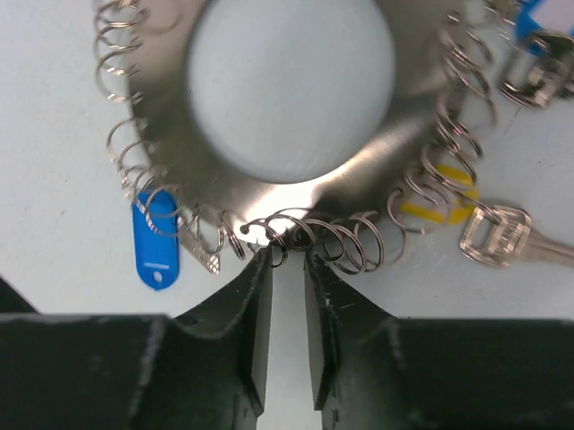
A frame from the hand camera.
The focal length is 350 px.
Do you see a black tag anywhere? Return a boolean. false
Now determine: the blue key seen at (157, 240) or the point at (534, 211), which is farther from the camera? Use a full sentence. Of the pair the blue key seen at (157, 240) and the point at (534, 211), the one farther out is the blue key seen at (157, 240).
